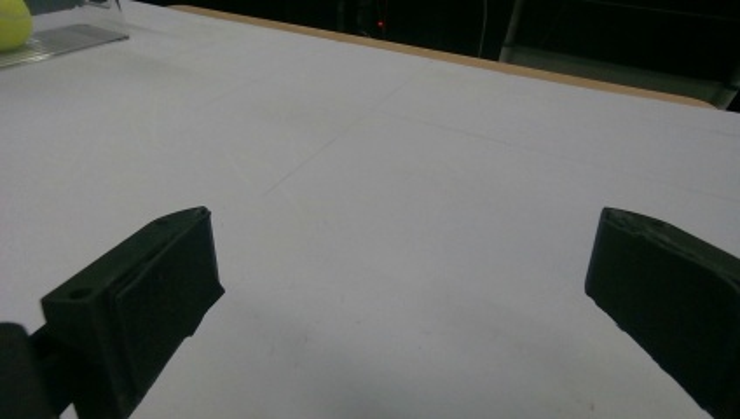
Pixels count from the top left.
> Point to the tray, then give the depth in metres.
(60, 41), 0.37 metres
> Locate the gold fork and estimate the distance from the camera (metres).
The camera can't see the gold fork from here.
